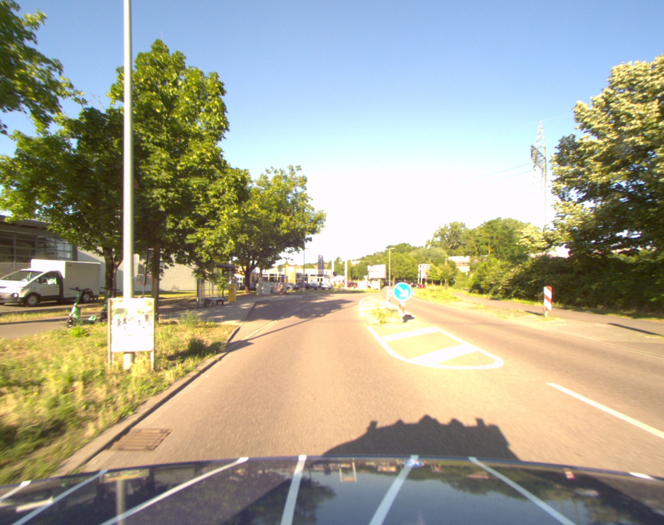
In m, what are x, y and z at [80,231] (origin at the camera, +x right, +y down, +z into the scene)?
(-12.06, -1.48, 14.87)

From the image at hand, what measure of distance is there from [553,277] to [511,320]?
9768 millimetres

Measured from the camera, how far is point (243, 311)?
54.4ft

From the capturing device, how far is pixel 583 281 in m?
20.1

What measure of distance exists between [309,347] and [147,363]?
3.70m

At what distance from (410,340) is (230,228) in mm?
5663

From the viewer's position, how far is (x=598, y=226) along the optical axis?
16713mm

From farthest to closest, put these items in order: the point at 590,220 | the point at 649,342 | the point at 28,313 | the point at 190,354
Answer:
the point at 590,220, the point at 28,313, the point at 649,342, the point at 190,354

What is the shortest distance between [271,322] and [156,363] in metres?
8.16

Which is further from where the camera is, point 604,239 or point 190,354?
point 604,239

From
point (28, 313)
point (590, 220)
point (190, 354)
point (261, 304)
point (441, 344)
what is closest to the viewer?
point (190, 354)

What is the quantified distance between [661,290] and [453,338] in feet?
39.3

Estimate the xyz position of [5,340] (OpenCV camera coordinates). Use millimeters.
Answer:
(-8195, 1923, 7392)

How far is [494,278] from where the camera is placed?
106 feet

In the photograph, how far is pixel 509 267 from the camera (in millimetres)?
30479

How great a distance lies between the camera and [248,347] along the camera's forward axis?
8561 millimetres

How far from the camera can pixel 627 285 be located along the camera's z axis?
55.6ft

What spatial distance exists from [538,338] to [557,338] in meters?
0.53

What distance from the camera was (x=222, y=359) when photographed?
23.1 ft

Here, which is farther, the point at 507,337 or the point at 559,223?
the point at 559,223

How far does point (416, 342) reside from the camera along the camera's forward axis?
28.2 ft

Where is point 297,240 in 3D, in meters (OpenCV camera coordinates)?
(-4.37, -2.47, 38.97)

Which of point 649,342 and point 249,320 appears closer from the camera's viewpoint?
point 649,342
